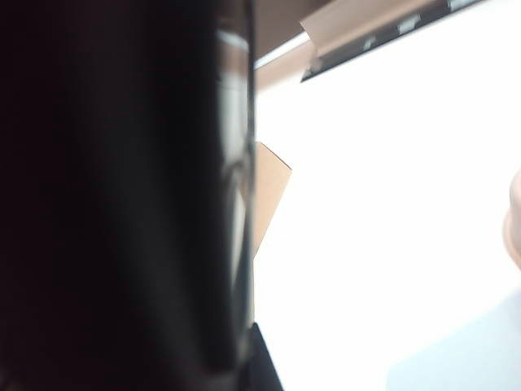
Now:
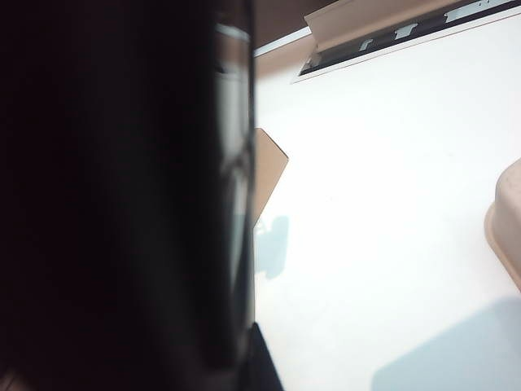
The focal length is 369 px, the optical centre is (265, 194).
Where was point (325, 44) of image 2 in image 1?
[325, 48]
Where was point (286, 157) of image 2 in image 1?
[290, 169]
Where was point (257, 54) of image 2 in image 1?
[257, 66]
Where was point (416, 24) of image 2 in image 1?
[419, 17]
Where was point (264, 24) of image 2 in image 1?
[265, 30]
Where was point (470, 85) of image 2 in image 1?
[478, 77]
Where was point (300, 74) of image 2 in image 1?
[301, 81]
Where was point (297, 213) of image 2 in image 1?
[302, 228]
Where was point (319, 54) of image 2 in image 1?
[319, 59]
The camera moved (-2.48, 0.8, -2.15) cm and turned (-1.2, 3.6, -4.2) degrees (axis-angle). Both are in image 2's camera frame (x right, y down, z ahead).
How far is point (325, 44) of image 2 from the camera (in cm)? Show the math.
In image 1: (325, 48)
Lens distortion: small
Without the rotation = (325, 48) rotated by (1.2, -3.6, 4.2) degrees = (313, 44)
Parallax in x = 313 − 325 = -12 px
Pixels from centre = 313 − 265 = 48 px
Depth = (focal length × move right − pixels from centre × move ahead) ÷ parallax = (369 × (-2.48) − 48 × (-2.15)) ÷ (-12) = (-915.12 − (-103.2)) ÷ (-12) = -811.92 ÷ (-12) = 67.7 cm
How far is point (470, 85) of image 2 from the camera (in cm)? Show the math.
In image 1: (478, 77)
Lens distortion: small
Without the rotation = (478, 77) rotated by (1.2, -3.6, 4.2) degrees = (457, 87)
Parallax in x = 457 − 470 = -13 px
Pixels from centre = 457 − 265 = 192 px
Depth = (focal length × move right − pixels from centre × move ahead) ÷ parallax = (369 × (-2.48) − 192 × (-2.15)) ÷ (-13) = (-915.12 − (-412.8)) ÷ (-13) = -502.32 ÷ (-13) = 38.6 cm
